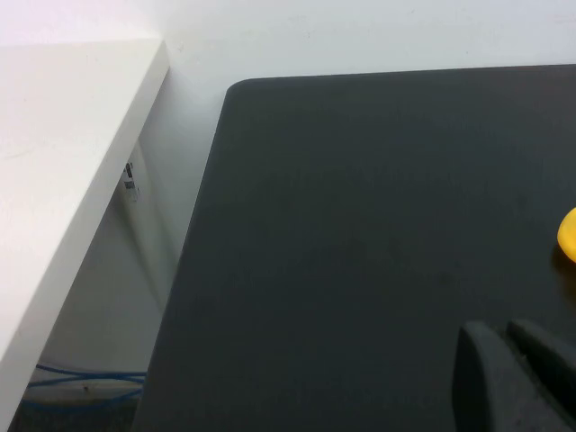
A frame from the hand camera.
Input: For my depth test, please say which of the white shelf at 63,162 and the spot at 167,361 is the farther object. Answer in a sentence.
Output: The white shelf at 63,162 is further away.
Input: Can you tell me whether the spot at 12,376 or the spot at 166,259 is closer to the camera? Tell me briefly.
Output: Looks like the spot at 12,376.
Input: In three-dimensional space, how far apart are the spot at 164,211 and the white shelf at 63,162? Tell me briefly.
Output: About 35.7 cm, straight-line.
Input: Say how much deeper the spot at 383,105 sits than the spot at 485,382. Answer in a sentence.
Output: The spot at 383,105 sits 53.4 cm further back.
Input: Is it more than 30 cm from the camera to the spot at 497,121? (yes/no)
Output: yes
Input: Does the spot at 164,211 sit beyond the 110 cm mark from the camera? (yes/no)
Output: no
